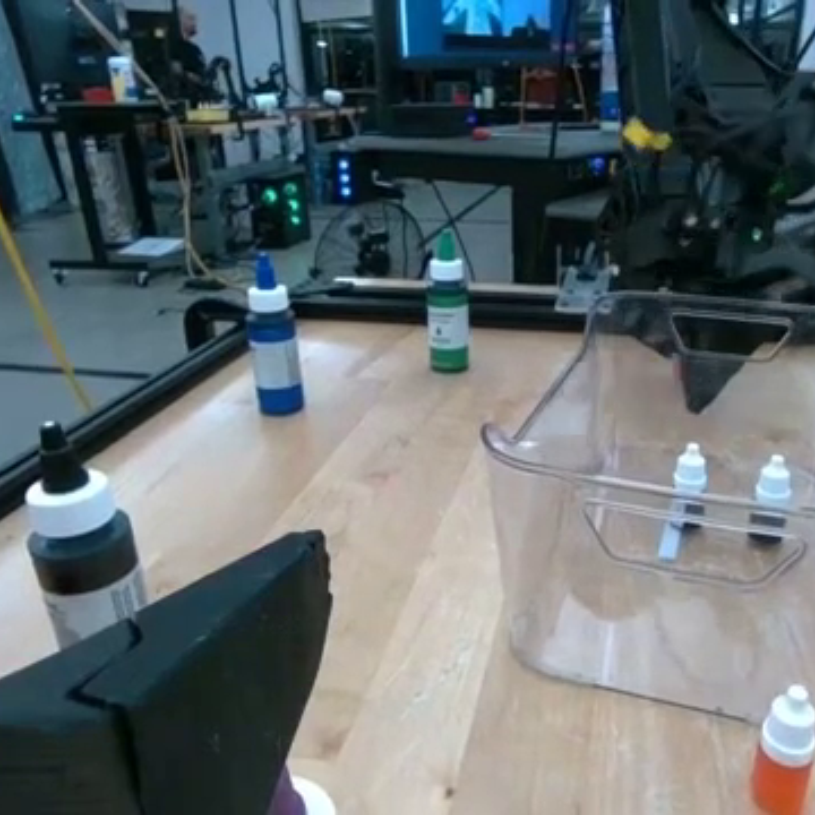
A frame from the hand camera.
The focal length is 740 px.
forward distance from the jaw tips along the gripper's axis to the orange bottle at (788, 727) ... 4 inches
fingertip plane to the container at (698, 632) ... 6 inches
claw alignment to the orange bottle at (788, 727) ... right by 3 inches, then down by 5 inches
the container at (698, 632) side-to-side offset relative to the gripper ... right by 2 inches
